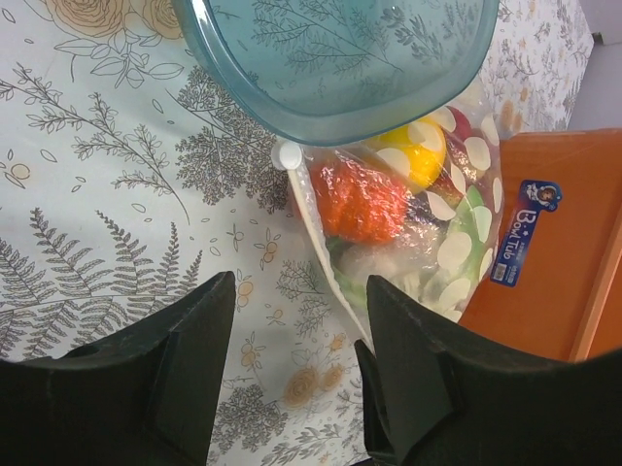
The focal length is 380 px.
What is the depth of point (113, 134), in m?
0.204
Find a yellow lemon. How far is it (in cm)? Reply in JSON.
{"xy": [413, 149], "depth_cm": 27.1}
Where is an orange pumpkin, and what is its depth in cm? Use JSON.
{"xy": [362, 199], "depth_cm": 24.0}
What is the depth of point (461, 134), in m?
0.300
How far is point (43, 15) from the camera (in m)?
0.175
